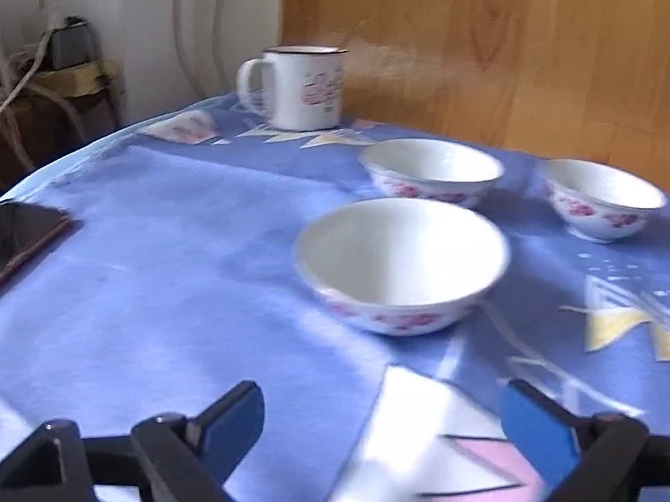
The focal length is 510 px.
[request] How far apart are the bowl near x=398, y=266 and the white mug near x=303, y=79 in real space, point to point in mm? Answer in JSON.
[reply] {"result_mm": 320}
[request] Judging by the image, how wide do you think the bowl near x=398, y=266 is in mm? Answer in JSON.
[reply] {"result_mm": 91}
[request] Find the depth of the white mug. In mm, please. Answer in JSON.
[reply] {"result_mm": 495}
